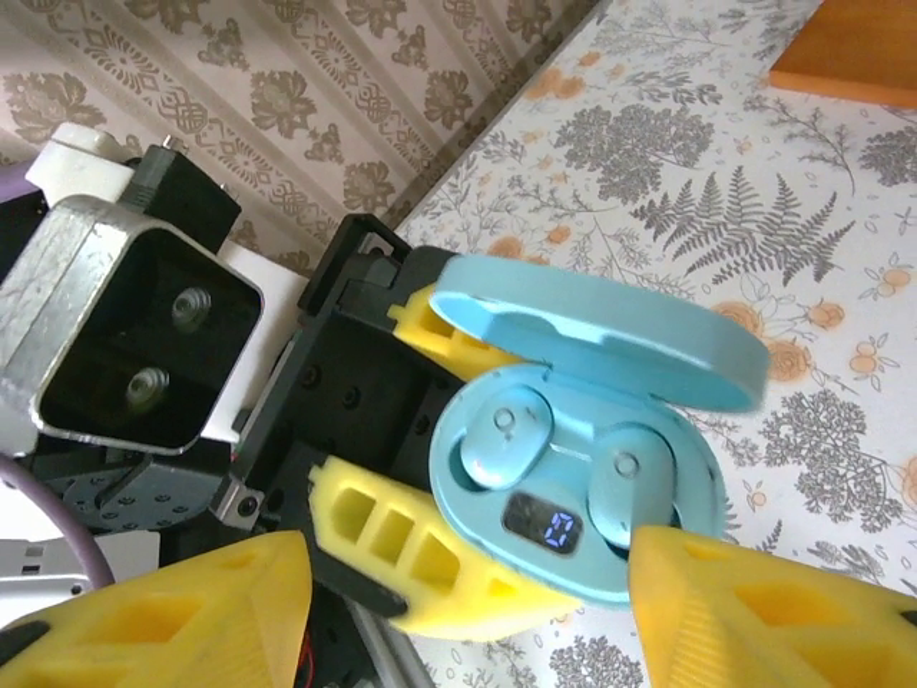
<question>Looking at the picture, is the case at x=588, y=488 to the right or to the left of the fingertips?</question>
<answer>Right.</answer>
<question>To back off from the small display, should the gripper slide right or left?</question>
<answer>Left.</answer>
